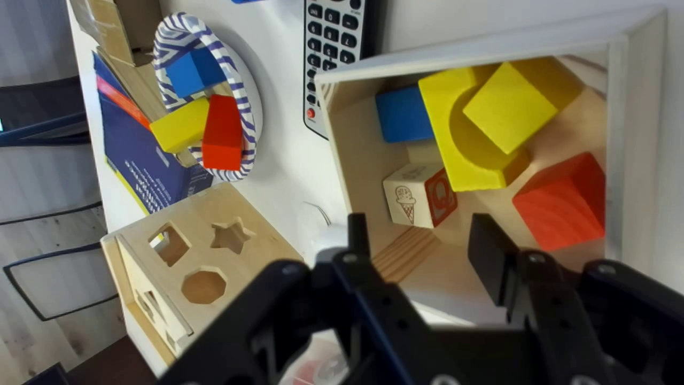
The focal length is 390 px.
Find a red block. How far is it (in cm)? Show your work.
Location: (559, 201)
Endpoints: (549, 167), (581, 241)
Span in pixels = √((581 - 549)² + (241 - 167)²) = 81 px
Physical span ≈ 3.8 cm
Depth = focal length · physical span / span in pixels = 390 · 3.8 / 81 = 18.3 cm
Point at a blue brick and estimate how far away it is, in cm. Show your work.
Location: (404, 121)
Endpoints: (397, 90), (409, 140)
Span in pixels = √((409 - 397)² + (140 - 90)²) = 51 px
Physical span ≈ 2.9 cm
Depth = focal length · physical span / span in pixels = 390 · 2.9 / 51 = 22.2 cm
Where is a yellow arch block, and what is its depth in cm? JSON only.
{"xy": [481, 167], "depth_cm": 19.1}
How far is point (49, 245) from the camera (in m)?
2.435
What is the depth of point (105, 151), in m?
0.609
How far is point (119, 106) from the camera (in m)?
0.483
